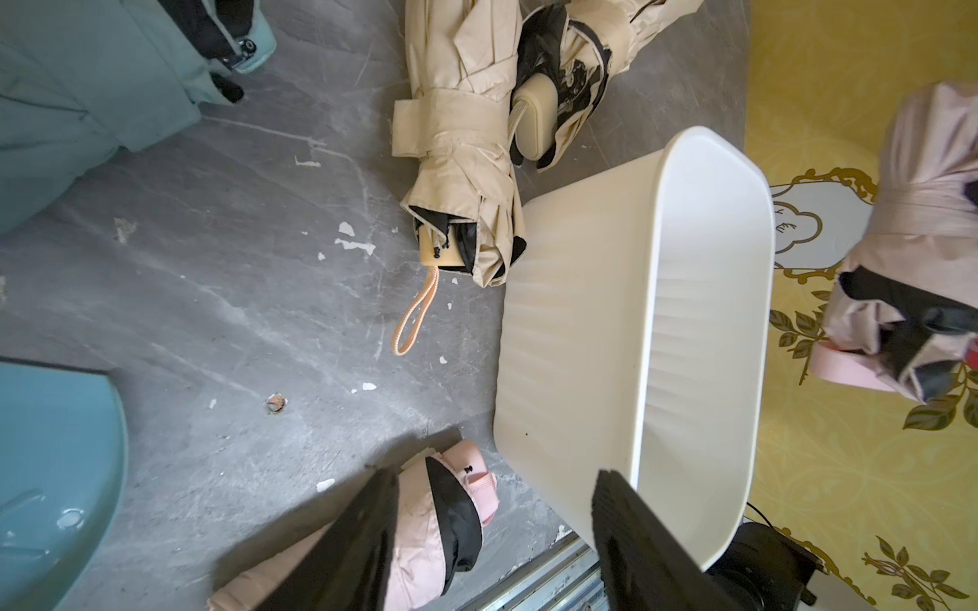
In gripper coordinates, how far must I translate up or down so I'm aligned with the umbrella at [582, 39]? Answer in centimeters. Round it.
13 centimeters up
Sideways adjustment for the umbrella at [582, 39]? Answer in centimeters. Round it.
6 centimeters to the right
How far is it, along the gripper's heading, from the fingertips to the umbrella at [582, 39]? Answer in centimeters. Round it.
roughly 23 centimeters
